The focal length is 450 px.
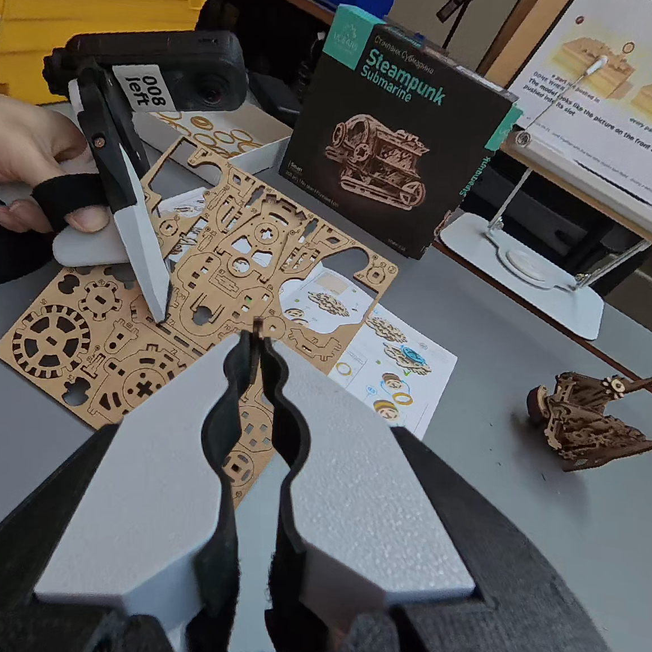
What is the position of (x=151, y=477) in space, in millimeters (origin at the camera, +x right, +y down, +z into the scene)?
(-32, 28, 76)

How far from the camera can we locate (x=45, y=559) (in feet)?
0.195

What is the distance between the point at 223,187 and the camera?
0.291m

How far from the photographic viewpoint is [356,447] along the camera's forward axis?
8.9 cm

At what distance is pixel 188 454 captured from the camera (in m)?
0.083

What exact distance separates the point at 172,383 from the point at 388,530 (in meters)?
0.060

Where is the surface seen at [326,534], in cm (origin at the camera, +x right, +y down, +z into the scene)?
(0.0, 3.4, 7.0)

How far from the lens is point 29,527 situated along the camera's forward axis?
0.210 ft

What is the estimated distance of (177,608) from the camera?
6.2cm

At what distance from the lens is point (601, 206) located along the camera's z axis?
1.740 ft

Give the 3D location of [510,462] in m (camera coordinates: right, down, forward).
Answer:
(0.139, 0.109, 0.364)

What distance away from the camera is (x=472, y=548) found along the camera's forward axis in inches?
2.77

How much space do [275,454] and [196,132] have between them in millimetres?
444

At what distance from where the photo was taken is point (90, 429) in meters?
0.230
